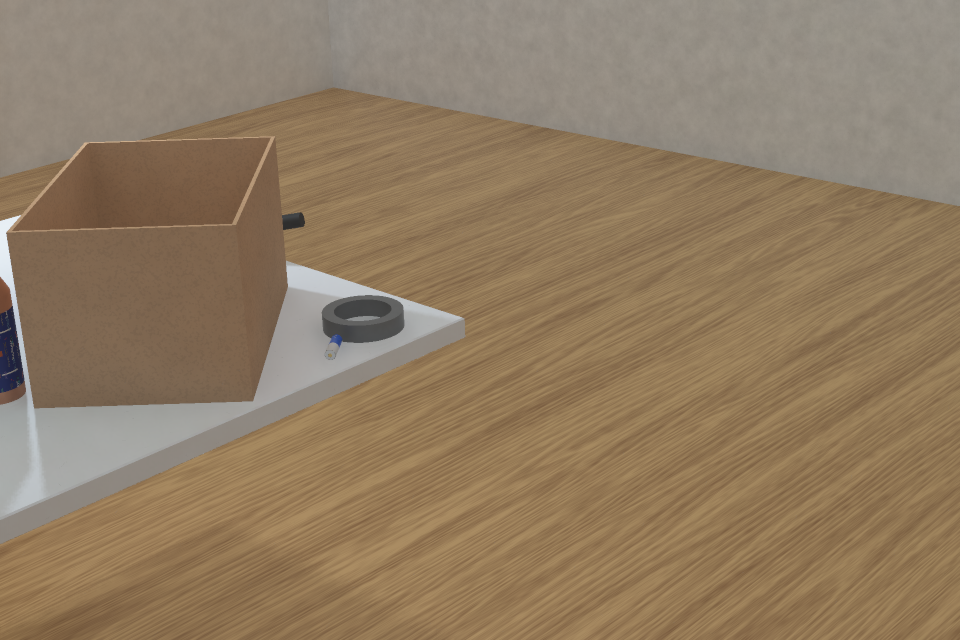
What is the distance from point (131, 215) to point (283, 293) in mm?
238

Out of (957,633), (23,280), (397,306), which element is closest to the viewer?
(23,280)

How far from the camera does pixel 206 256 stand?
170.3cm

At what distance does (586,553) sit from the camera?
295.7 centimetres

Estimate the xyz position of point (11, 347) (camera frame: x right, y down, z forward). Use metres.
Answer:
(-0.556, 0.033, 1.776)

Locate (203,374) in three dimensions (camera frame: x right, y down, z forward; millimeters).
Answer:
(-325, 64, 1759)

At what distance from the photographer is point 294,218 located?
218.8 cm

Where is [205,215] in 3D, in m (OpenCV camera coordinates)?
(-0.381, -0.145, 2.078)

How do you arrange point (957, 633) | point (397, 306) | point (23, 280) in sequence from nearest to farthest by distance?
point (23, 280) < point (397, 306) < point (957, 633)

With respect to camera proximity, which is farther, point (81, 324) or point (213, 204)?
point (213, 204)

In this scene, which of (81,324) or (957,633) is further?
(957,633)

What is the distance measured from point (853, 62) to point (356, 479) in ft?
8.472

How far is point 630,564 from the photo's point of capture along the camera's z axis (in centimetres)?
291.5

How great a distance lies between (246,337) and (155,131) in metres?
4.475

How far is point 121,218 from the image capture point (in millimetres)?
2078

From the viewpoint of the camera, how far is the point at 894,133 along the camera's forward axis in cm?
496.2

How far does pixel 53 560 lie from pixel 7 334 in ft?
4.417

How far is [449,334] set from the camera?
198.2 centimetres

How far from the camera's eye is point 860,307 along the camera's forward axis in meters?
4.103

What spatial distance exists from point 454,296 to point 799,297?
97.1 centimetres

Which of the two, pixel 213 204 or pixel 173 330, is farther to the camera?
pixel 213 204

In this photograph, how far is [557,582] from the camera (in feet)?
9.392

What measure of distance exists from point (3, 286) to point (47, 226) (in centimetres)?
11.1
